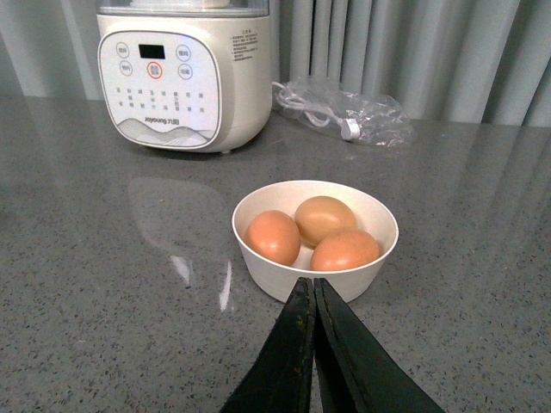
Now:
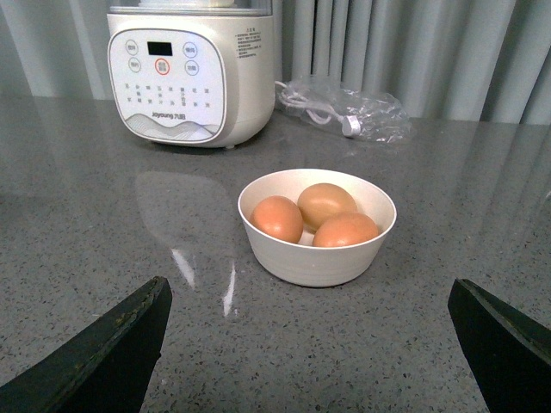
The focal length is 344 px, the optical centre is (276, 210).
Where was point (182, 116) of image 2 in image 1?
[176, 121]
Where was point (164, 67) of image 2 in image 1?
[156, 71]
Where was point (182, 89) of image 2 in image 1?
[175, 93]
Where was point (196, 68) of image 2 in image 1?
[190, 72]
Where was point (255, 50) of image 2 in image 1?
[251, 52]
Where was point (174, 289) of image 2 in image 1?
[165, 312]
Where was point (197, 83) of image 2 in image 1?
[191, 87]
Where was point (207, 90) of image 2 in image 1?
[201, 95]
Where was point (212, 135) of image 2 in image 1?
[207, 141]
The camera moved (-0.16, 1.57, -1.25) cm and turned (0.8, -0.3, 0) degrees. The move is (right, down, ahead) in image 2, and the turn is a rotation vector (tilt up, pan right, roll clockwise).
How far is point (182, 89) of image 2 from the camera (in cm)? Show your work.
In image 1: (175, 93)
Lens distortion: small
Without the rotation = (175, 93) rotated by (-0.8, 0.3, 0) degrees = (177, 99)
Parallax in y = 99 − 89 = 10 px
Pixels from centre = 99 − 210 = -111 px
Depth = (focal length × move down − pixels from centre × move ahead) ÷ parallax = (344 × 1.57 − (-111) × (-1.25)) ÷ 10 = (540.08 − 138.75) ÷ 10 = 401.33 ÷ 10 = 40.1 cm
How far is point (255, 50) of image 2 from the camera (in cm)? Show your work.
In image 1: (251, 52)
Lens distortion: small
Without the rotation = (251, 52) rotated by (-0.8, 0.3, 0) degrees = (253, 58)
Parallax in y = 58 − 50 = 8 px, too small to triangulate
Depth ≈ 42.4 cm
